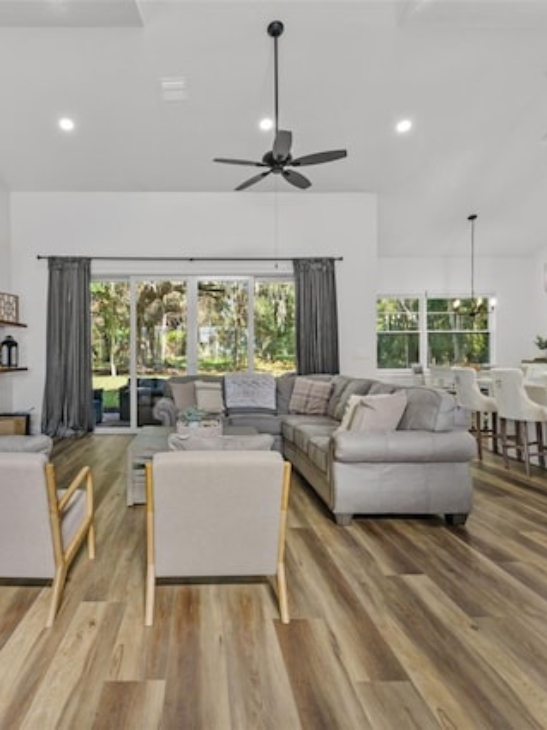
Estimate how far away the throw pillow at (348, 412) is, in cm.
342.8
